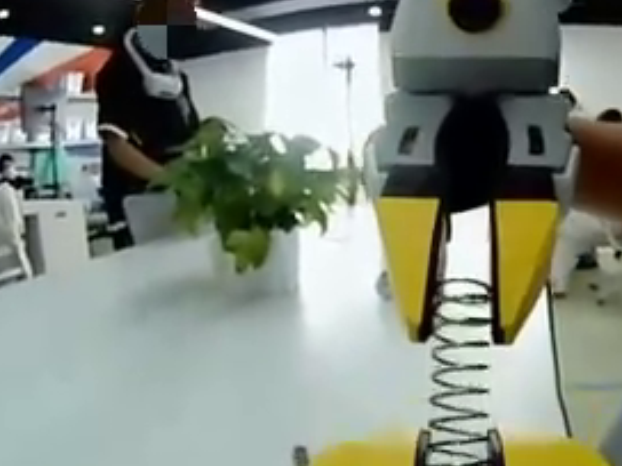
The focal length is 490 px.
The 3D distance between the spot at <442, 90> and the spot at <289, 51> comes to 627.8 cm.
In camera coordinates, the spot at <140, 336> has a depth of 76.7 cm.
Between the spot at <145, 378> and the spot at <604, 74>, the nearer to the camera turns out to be the spot at <145, 378>.
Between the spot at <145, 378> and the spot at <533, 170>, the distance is 59.9 cm.
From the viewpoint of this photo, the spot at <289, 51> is 605.1 cm away.
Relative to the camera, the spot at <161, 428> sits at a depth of 49.4 cm.
